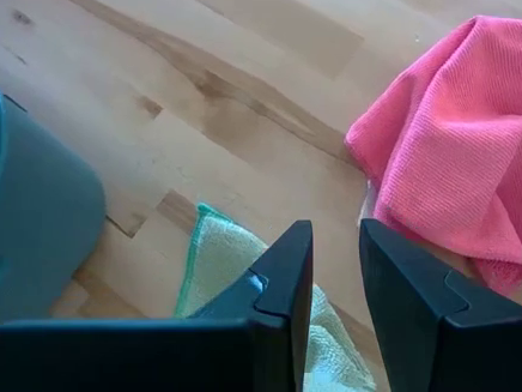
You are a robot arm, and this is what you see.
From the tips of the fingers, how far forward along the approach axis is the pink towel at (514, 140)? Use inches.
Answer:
Roughly 4.8 in ahead of the tips.
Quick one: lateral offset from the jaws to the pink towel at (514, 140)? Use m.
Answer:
0.110 m right or so.
